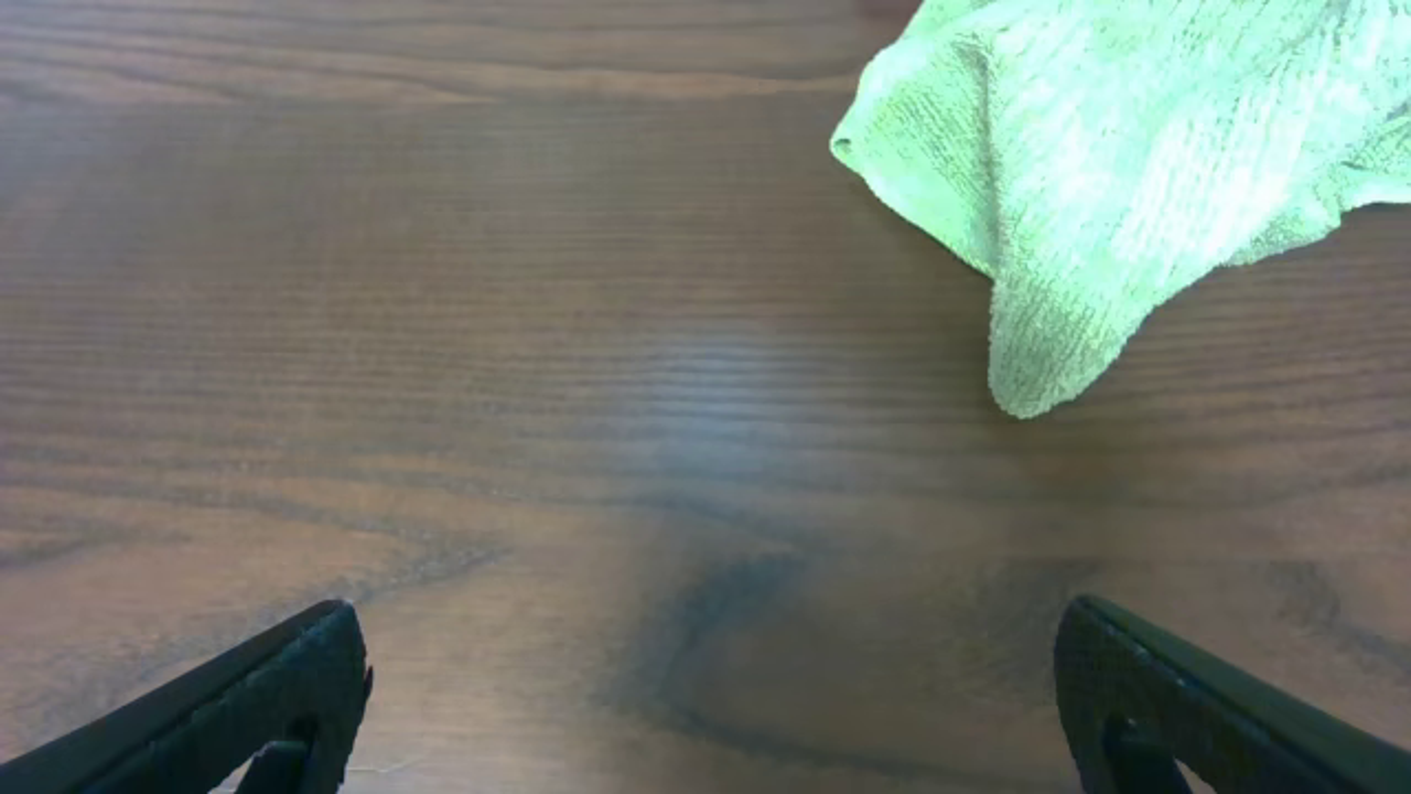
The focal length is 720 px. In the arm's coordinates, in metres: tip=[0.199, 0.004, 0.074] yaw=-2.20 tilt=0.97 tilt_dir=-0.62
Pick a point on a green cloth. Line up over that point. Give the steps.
Green cloth: at (1125, 144)
Spot straight below the gripper: (707, 731)
Gap right in the picture ≈ 0.113 m
Gap up in the picture ≈ 0.137 m
Picture right, in the arm's axes = (cos(yaw), sin(yaw)) = (cos(-2.20), sin(-2.20)) = (-0.589, -0.808)
Picture up, in the arm's axes = (-sin(yaw), cos(yaw)) = (0.808, -0.589)
Move = gap right * picture right + gap up * picture up = 0.113 * (-0.589, -0.808) + 0.137 * (0.808, -0.589) = (0.044, -0.172) m
Goal = tip + move = (0.199, 0.004) + (0.044, -0.172) = (0.243, -0.168) m
Distance to move = sqrt(0.044^2 + (-0.172)^2) = 0.178 m
Lined up to begin with (within 0.02 m)? 0.178 >= 0.02, so no
